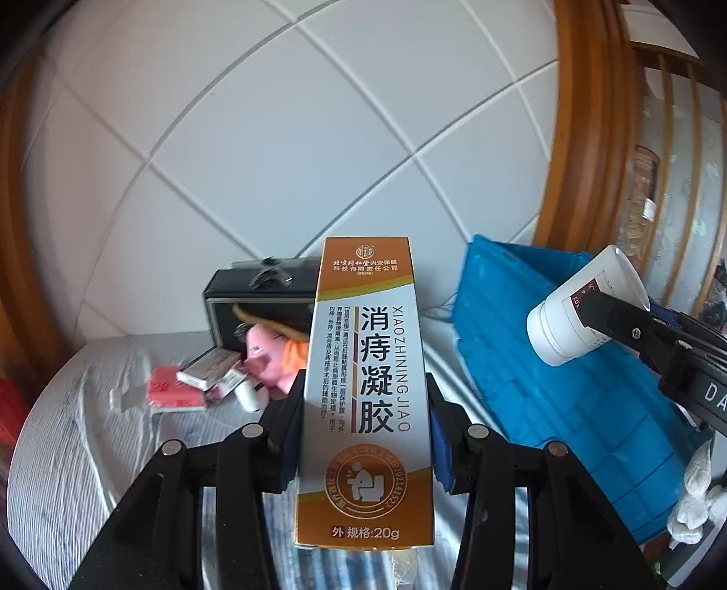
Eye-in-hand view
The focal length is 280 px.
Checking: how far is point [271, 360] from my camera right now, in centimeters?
46.3
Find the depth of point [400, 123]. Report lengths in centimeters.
51.0
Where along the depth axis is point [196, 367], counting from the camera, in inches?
17.6
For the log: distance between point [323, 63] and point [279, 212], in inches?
13.2
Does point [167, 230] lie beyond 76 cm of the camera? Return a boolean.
false
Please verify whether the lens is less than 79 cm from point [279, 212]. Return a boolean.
true
